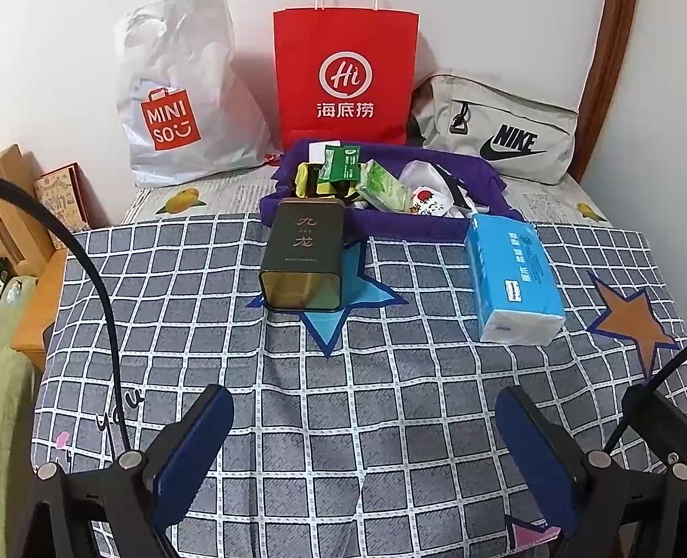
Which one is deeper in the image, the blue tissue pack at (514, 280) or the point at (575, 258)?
The point at (575, 258) is further.
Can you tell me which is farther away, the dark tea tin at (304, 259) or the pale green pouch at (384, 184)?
The pale green pouch, I'd say.
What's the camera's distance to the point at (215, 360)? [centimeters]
31.0 centimetres from the camera.
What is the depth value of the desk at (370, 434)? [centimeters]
Roughly 26.7 centimetres.
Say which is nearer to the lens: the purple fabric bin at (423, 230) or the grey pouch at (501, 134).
Going with the purple fabric bin.
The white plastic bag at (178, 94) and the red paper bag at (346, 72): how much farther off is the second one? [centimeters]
8.6 centimetres behind.
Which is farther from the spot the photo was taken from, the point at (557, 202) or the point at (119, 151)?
That would be the point at (119, 151).
